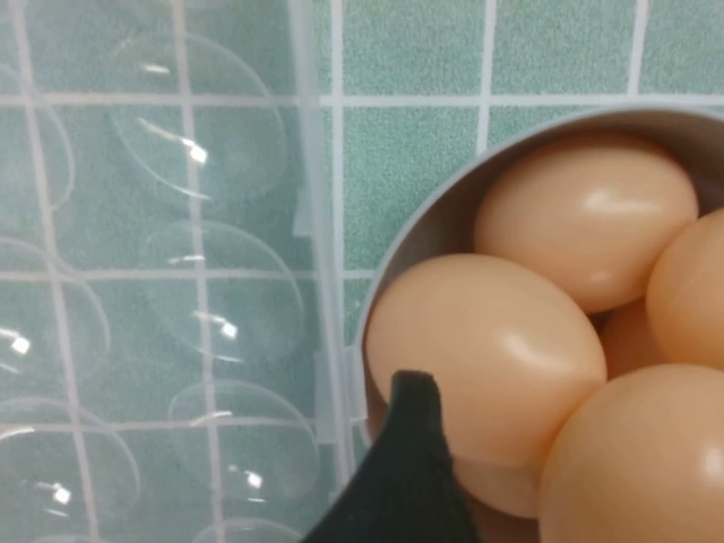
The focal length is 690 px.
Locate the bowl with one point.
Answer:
[419,226]

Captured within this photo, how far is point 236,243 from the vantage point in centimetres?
18.8

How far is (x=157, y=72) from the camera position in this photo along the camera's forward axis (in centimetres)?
17.4

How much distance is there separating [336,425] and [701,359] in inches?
3.03

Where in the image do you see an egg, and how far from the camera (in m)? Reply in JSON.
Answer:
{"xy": [488, 352], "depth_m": 0.139}

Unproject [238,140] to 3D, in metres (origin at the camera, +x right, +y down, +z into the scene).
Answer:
(-0.033, -0.036, 0.179)

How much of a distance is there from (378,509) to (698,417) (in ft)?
0.253

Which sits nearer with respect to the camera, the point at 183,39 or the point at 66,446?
the point at 183,39

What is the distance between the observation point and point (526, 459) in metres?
0.148

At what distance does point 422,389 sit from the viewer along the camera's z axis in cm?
10.7

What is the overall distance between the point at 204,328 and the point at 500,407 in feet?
0.304

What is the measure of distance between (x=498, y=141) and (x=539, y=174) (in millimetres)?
25

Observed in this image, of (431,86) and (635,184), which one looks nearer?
(635,184)

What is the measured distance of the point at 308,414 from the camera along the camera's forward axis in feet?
0.671

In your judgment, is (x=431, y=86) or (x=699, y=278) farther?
(x=431, y=86)

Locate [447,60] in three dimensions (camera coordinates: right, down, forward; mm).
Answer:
(21, -55, 174)

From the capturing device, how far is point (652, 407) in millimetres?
126

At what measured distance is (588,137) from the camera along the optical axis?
159 millimetres

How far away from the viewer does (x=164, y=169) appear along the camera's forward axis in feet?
0.595
